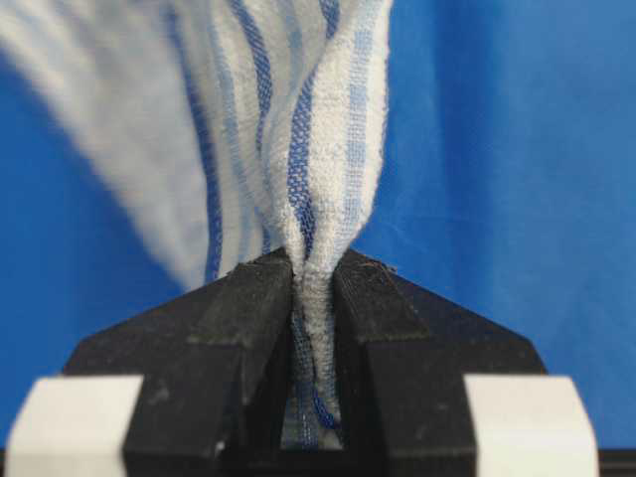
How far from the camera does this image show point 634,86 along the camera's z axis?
0.266 metres

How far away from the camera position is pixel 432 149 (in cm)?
26.3

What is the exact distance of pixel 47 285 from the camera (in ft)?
0.829

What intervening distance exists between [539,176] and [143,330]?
0.653ft

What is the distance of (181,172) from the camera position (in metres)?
0.249

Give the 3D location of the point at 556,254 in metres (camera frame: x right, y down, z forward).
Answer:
(0.104, 0.009, 0.265)

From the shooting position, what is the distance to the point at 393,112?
0.261 meters

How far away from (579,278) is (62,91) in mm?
224

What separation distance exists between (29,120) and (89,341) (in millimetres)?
172

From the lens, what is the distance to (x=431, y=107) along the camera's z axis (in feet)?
0.859

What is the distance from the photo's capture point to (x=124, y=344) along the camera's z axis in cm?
11.2

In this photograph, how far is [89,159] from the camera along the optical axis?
9.88 inches

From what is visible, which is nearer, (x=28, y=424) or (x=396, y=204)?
(x=28, y=424)

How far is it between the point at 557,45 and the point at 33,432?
0.818ft

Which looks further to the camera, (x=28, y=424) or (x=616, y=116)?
(x=616, y=116)

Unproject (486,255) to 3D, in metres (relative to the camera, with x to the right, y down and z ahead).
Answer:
(0.075, 0.009, 0.264)

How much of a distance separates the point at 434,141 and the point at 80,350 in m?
0.192

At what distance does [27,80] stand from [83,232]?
0.063 m

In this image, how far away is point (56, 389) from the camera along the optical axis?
0.315 feet

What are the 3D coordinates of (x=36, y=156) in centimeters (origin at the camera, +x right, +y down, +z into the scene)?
(-10.8, -3.1, 25.1)
